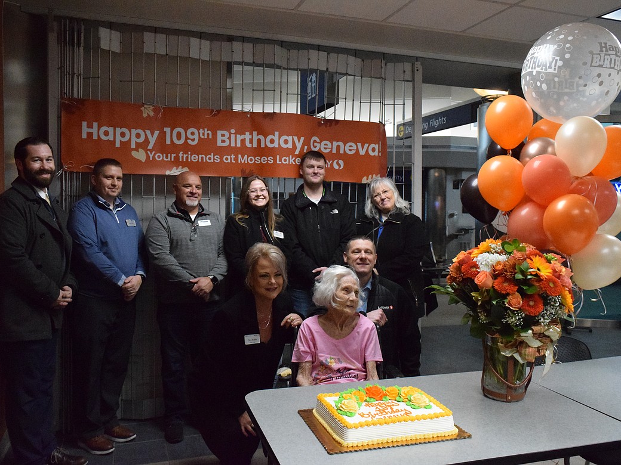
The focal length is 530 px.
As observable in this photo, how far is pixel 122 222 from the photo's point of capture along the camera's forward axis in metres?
3.31

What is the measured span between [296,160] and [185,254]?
116cm

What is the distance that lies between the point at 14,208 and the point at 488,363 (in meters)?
2.35

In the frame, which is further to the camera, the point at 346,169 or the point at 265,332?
the point at 346,169

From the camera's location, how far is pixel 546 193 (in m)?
2.43

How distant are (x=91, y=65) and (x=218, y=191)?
1.22m

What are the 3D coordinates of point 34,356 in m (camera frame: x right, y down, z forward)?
(-1.42, 0.64, 2.69)

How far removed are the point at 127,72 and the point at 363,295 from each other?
2.28 m

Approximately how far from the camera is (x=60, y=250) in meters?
2.88

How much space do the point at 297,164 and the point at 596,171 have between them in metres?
2.08

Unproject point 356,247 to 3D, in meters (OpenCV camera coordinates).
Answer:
(0.27, 0.09, 3.12)

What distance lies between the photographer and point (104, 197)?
3.28 meters

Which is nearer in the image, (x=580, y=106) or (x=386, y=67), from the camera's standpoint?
(x=580, y=106)

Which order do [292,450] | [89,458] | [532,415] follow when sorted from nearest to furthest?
[292,450]
[532,415]
[89,458]

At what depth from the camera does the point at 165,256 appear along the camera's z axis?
337 centimetres

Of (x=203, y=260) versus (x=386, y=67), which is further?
(x=386, y=67)

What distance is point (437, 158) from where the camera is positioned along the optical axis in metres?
11.6

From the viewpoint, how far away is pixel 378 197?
12.4ft

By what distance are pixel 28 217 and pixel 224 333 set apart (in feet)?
3.87

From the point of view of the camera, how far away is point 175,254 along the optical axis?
3.45m

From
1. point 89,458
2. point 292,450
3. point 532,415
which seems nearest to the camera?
point 292,450

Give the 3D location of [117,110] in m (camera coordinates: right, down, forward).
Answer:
(-1.31, -0.83, 3.55)

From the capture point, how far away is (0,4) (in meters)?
3.02
